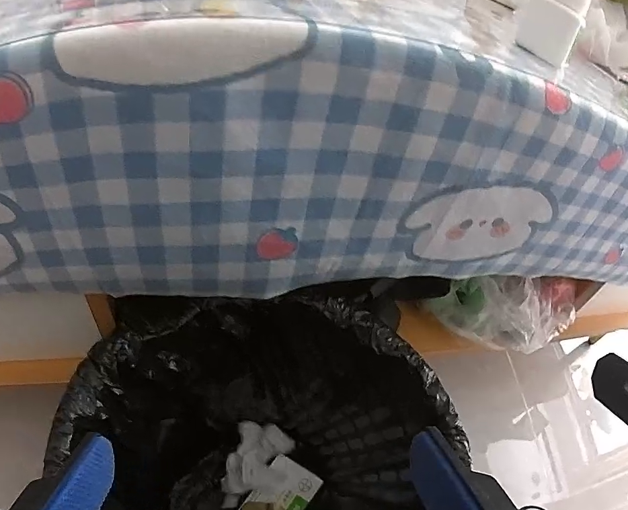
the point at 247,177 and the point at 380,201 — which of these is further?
the point at 380,201

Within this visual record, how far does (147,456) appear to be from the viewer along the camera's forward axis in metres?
0.305

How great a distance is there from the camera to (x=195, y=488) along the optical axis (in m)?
0.402

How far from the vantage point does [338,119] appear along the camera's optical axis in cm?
18.1

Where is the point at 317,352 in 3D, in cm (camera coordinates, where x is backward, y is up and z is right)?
(-32.9, -7.8, 0.3)

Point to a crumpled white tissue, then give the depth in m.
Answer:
(256, 457), 0.412 m

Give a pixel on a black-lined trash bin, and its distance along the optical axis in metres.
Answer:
(425,378), 0.280 metres

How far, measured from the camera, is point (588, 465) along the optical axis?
542 mm

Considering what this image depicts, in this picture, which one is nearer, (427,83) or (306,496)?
(427,83)

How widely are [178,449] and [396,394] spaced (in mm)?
226

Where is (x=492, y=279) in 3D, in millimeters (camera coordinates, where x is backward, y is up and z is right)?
(-383, -18, 177)

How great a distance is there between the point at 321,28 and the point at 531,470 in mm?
645

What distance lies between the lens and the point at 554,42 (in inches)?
8.92

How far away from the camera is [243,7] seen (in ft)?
0.520

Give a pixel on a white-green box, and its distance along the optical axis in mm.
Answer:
(293, 489), 396 mm

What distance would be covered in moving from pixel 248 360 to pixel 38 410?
0.333m

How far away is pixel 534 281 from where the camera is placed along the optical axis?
0.401m

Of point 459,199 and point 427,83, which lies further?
point 459,199

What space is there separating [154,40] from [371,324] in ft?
0.777

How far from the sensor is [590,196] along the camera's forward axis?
0.254 m
